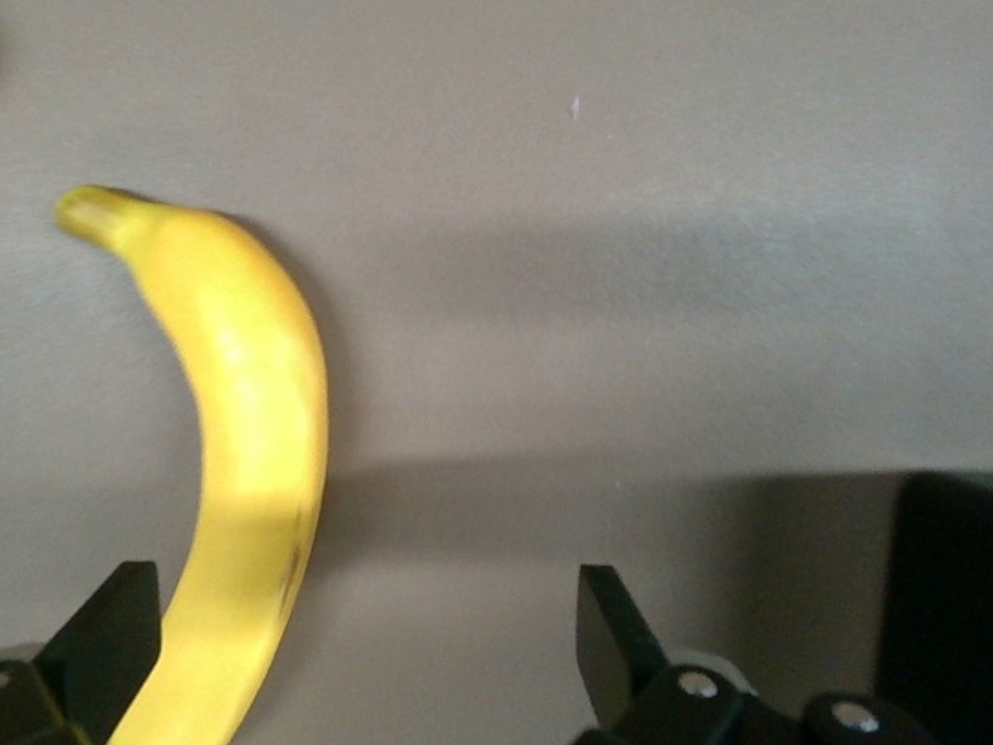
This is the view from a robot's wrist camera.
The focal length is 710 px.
horizontal and vertical gripper correction for the banana @ column 233, row 313	4 cm left, 7 cm up
